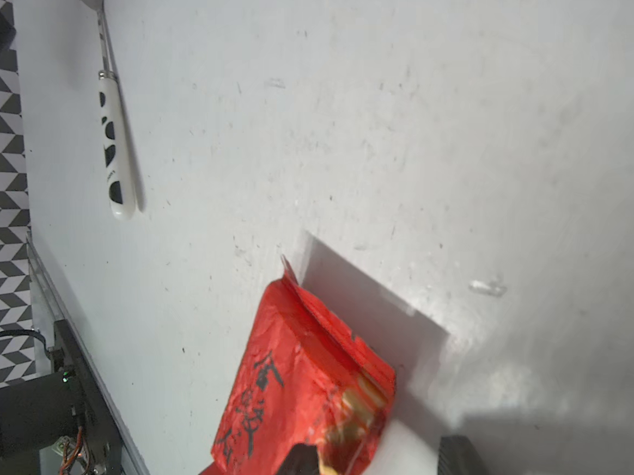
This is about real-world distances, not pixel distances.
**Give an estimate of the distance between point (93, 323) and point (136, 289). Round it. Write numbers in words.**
eleven centimetres

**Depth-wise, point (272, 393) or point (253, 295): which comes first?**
point (272, 393)

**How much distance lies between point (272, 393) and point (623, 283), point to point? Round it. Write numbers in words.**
nine centimetres

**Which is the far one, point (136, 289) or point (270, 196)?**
point (136, 289)

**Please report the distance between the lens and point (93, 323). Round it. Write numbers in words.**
thirty-one centimetres

